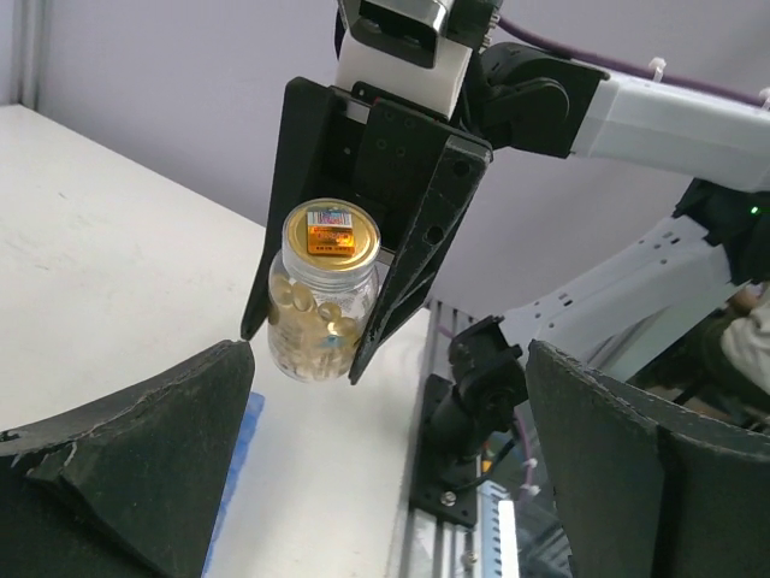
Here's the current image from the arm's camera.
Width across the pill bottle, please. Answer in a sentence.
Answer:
The breadth of the pill bottle is about 4.6 cm.
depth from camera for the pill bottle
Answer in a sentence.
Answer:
The distance from the camera to the pill bottle is 18.6 cm.
